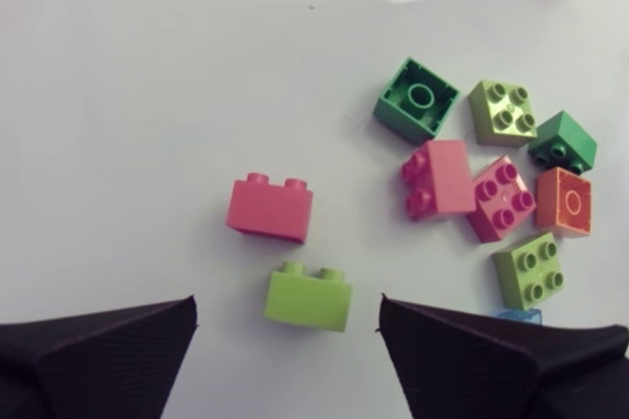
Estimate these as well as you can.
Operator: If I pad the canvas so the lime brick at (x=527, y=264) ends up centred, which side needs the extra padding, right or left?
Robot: right
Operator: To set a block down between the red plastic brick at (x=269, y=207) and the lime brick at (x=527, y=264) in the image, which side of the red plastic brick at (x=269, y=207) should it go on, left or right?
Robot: right
